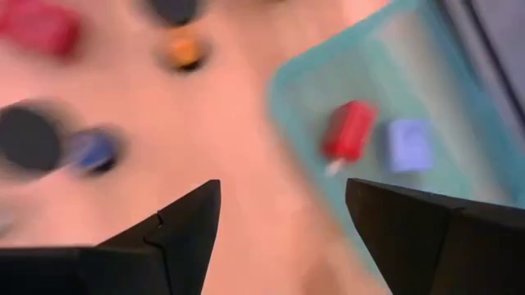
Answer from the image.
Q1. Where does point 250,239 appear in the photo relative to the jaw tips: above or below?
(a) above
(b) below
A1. b

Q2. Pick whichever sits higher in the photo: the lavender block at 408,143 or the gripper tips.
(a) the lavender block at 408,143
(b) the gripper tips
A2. a

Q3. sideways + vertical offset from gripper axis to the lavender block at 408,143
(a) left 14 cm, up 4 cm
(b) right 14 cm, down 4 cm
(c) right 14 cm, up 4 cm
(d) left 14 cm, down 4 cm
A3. b

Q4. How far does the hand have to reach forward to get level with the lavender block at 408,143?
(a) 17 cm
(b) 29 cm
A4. a

